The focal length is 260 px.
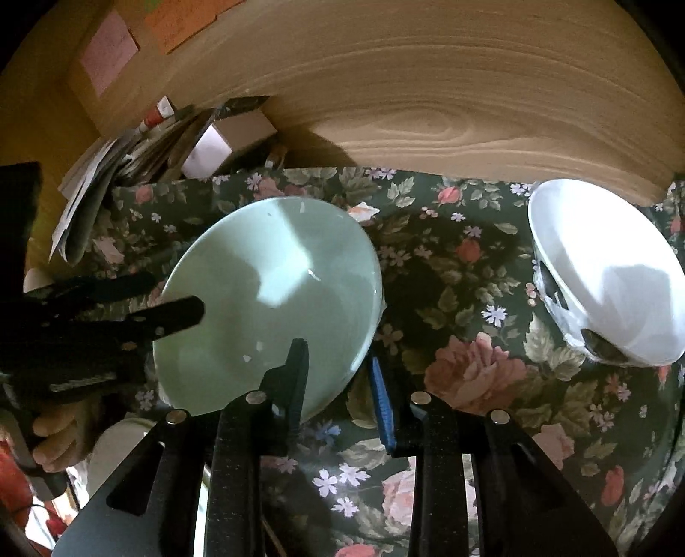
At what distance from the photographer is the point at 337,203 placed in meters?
0.22

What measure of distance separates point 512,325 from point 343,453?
12.0 centimetres

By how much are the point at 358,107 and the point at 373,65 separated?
0.04 metres

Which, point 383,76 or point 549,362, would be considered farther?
point 383,76

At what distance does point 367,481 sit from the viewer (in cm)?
10.8

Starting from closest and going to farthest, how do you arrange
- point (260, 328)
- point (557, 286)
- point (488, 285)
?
point (557, 286) → point (488, 285) → point (260, 328)

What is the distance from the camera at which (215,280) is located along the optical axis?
171mm

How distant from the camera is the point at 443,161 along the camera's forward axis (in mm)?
201

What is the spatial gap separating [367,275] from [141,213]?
0.726 feet

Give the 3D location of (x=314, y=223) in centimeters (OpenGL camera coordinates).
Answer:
(-1.2, 3.5, -14.8)

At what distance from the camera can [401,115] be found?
18.3 centimetres

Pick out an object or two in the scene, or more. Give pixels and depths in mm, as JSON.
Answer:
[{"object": "wooden panel", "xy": [428, 94], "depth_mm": 158}, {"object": "pale green bowl", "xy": [274, 282], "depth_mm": 175}]

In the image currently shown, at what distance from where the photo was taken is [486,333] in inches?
5.24

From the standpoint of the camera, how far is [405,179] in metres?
0.21

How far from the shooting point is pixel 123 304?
0.825ft

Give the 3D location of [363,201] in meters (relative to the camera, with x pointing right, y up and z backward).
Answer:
(0.024, 0.073, -0.225)

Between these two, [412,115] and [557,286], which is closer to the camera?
[557,286]

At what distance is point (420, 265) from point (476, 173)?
11.1cm
